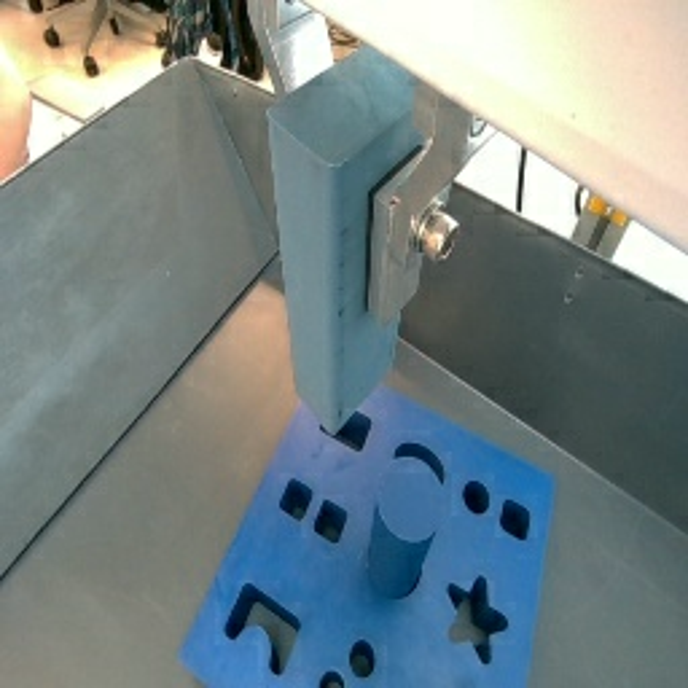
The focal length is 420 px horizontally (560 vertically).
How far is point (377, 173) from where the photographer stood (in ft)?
0.373

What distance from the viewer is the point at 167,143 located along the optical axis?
1.572ft

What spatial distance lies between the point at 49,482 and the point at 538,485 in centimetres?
44.8

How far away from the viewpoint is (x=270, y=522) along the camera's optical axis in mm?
345

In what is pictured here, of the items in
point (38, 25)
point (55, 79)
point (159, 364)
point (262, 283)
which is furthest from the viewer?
point (38, 25)

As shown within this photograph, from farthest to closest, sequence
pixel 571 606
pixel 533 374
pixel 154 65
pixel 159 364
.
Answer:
pixel 154 65, pixel 159 364, pixel 533 374, pixel 571 606

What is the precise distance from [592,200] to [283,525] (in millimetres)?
352

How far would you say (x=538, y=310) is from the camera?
0.392 m

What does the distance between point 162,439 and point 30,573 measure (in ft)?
0.455

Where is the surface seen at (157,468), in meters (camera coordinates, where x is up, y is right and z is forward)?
(-0.095, -0.181, 0.421)

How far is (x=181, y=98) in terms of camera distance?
49.0 cm

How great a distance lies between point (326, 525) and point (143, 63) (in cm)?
235.9

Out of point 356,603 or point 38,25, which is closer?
point 356,603

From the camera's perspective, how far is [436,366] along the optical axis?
1.562ft

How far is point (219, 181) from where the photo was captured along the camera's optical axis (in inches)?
20.20

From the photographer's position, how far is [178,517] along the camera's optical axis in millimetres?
399

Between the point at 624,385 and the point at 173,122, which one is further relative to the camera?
the point at 173,122

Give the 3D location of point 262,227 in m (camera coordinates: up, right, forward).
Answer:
(0.114, -0.096, 0.543)

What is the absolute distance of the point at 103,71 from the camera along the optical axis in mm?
2100

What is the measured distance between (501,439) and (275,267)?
0.313 metres

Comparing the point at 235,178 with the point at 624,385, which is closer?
the point at 624,385

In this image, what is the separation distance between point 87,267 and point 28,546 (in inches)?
8.12

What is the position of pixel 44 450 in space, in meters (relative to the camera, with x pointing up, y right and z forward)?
(-0.076, -0.276, 0.393)
